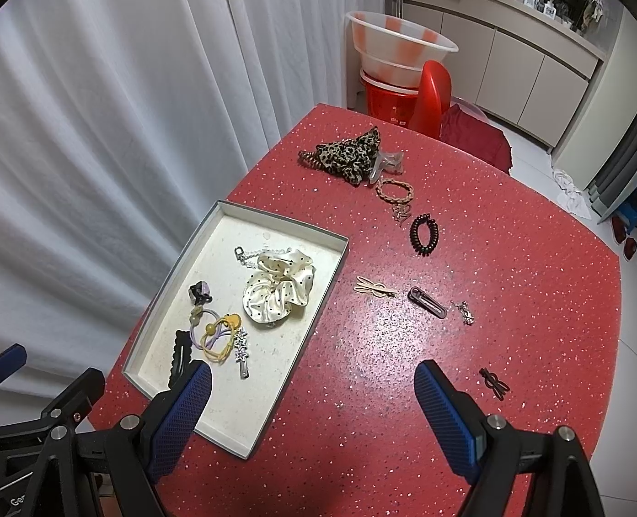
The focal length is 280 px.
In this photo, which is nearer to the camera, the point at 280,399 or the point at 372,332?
the point at 280,399

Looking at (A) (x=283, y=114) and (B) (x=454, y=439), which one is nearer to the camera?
(B) (x=454, y=439)

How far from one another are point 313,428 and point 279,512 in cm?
12.2

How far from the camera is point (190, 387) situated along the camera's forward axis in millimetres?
87

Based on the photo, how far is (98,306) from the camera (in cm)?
49.5

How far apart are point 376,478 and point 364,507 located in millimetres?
42

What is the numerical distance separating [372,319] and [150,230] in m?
0.512

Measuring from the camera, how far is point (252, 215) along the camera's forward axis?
39.3 centimetres

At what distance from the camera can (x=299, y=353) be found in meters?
0.297

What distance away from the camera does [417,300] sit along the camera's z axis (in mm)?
335

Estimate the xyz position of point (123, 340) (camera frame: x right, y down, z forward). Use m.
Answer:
(-0.543, 0.215, 0.620)

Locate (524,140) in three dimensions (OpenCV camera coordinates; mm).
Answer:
(1284, -783, 1308)

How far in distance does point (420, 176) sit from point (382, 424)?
377 mm

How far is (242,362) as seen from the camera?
312 mm

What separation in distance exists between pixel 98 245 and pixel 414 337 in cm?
60.1

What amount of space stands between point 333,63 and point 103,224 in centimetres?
94.0

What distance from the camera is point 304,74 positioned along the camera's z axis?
0.754m

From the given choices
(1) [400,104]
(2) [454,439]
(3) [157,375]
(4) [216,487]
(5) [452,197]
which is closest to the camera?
(2) [454,439]

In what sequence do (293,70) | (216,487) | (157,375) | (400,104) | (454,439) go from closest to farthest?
(454,439), (216,487), (157,375), (293,70), (400,104)

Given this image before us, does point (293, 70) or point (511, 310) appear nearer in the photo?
point (511, 310)

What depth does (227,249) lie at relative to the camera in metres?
0.391

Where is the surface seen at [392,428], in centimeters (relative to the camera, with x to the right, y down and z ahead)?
(8.6, 19.1, 27.1)

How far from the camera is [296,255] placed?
319 mm
